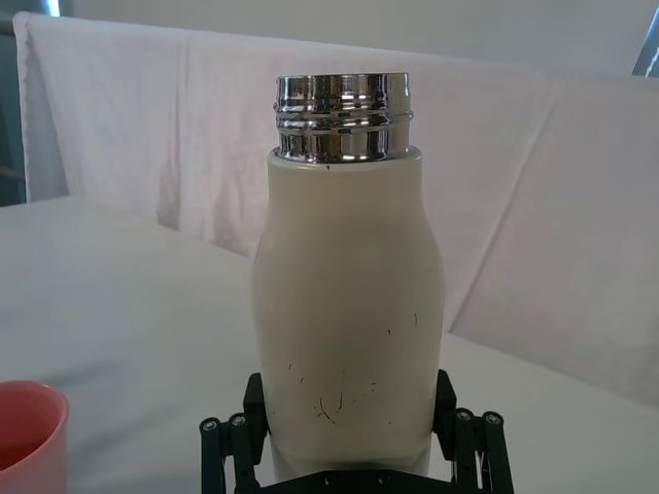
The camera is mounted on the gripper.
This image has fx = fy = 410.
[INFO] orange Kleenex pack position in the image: not in view
[INFO] pixel of the thermos: 348,309
[INFO] nearer of the spot at pixel 526,70 and the spot at pixel 181,376: the spot at pixel 181,376
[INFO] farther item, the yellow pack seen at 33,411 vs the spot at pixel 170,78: not in this picture
